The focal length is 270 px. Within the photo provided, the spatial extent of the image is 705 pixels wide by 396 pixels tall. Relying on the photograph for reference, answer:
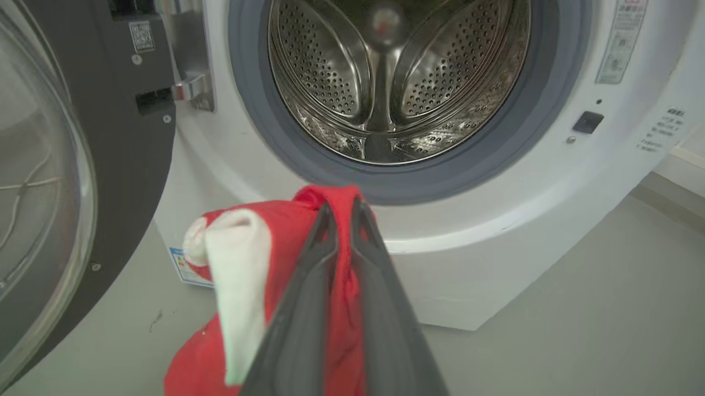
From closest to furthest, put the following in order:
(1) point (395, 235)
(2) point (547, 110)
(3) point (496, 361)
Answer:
(2) point (547, 110), (1) point (395, 235), (3) point (496, 361)

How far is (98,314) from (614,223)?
5.067 feet

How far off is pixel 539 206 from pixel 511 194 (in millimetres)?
36

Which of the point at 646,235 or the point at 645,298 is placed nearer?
the point at 645,298

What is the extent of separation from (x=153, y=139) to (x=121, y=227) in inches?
3.59

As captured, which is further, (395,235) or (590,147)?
(395,235)

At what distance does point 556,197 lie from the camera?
329 mm

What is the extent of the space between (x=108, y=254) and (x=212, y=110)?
0.596ft

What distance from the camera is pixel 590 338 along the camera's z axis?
613 mm

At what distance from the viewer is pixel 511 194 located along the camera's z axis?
350 millimetres

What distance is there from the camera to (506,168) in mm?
331

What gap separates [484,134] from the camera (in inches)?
13.83

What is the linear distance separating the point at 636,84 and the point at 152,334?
0.771 metres

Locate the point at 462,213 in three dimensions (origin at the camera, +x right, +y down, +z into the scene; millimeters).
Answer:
(155, 31, 379)

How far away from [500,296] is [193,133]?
54.0 centimetres

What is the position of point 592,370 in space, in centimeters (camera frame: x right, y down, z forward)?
(52.3, 38.9, 55.5)

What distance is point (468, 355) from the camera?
1.802 feet

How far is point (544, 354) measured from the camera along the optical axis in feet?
1.872

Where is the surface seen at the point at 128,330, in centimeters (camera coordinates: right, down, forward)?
(-40.5, 25.4, 47.6)

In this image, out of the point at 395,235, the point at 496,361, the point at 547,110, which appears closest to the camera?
the point at 547,110

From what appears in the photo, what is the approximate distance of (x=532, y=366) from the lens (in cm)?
54.9

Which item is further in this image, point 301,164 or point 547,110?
point 301,164

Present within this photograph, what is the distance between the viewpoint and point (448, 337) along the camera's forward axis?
57.2 centimetres
